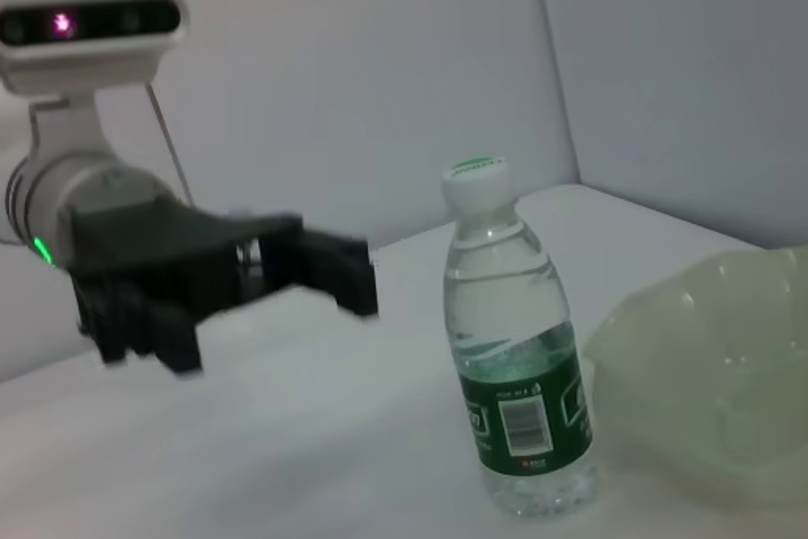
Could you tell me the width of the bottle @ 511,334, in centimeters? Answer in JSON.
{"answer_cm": 5.7}
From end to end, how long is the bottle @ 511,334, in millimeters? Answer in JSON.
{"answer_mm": 180}
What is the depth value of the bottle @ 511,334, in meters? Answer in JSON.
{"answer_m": 0.433}
